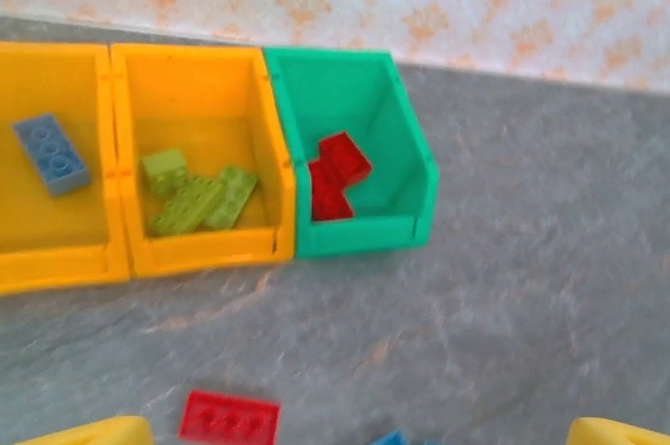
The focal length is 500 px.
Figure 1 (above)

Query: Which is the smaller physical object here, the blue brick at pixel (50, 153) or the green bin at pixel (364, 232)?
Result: The blue brick.
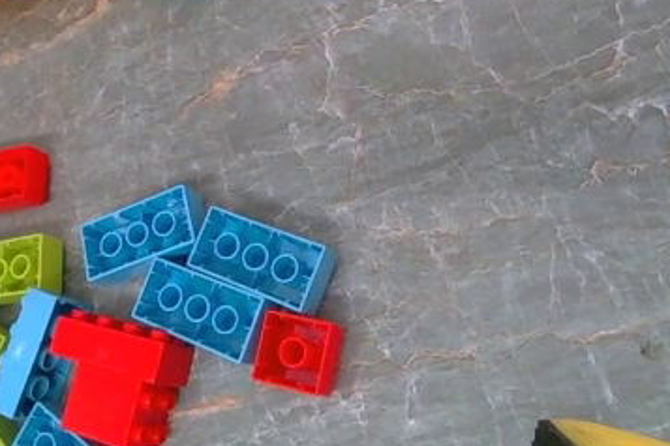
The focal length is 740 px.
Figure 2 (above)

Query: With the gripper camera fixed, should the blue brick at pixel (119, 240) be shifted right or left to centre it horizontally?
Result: Right.
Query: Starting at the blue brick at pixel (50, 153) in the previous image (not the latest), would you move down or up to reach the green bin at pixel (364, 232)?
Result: Down.
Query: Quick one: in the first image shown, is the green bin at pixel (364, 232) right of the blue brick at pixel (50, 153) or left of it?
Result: Right.
